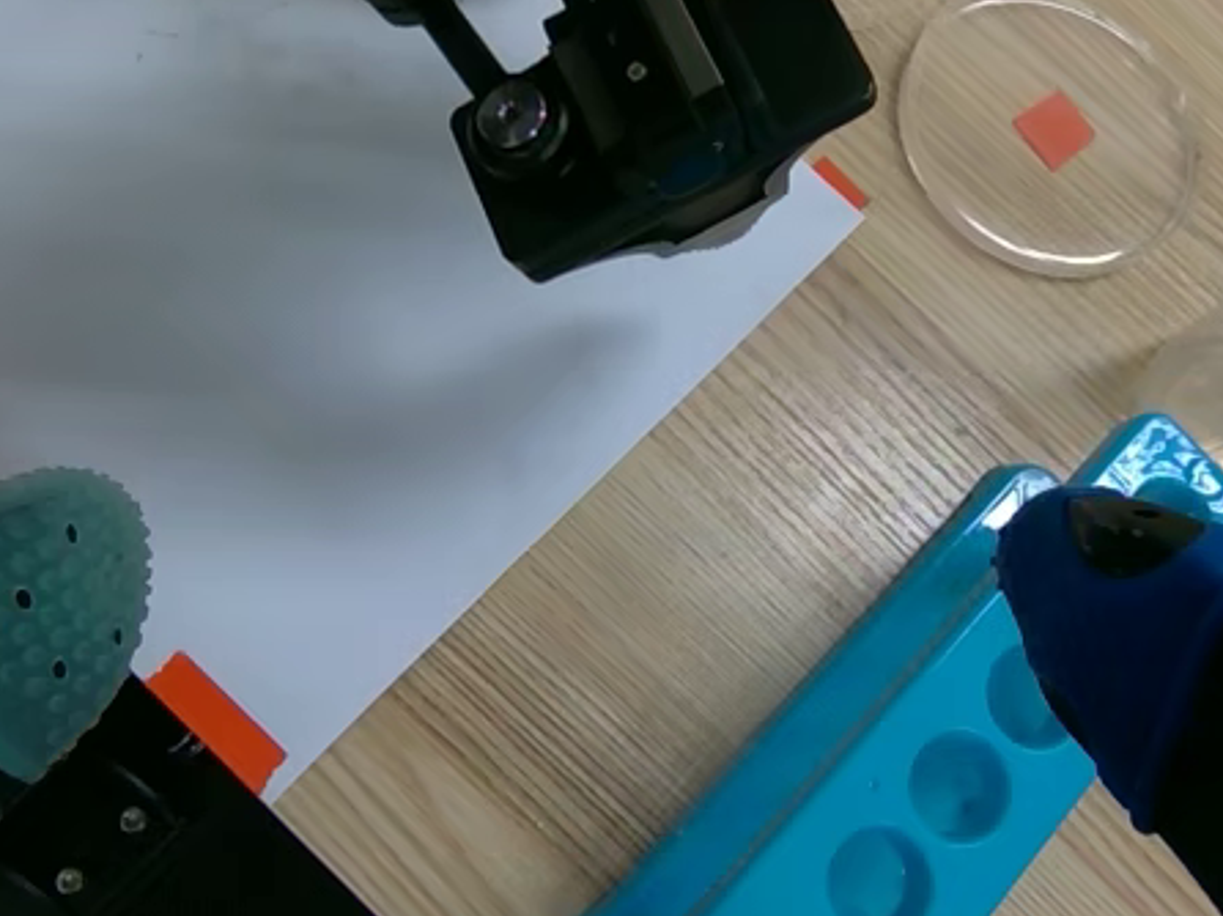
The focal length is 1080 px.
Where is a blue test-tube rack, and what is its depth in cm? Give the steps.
Location: (884, 870)
Edges: (779, 708), (993, 905)
Apparent size = √((993 - 779)² + (905 - 708)²) = 291 px
True size ≈ 6.1 cm
Distance from the camera = focal length × true size / apparent size = 1080 × 6.1 / 291 = 22.6 cm
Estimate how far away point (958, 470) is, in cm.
28.2
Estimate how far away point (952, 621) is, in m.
0.233
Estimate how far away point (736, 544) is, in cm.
26.7
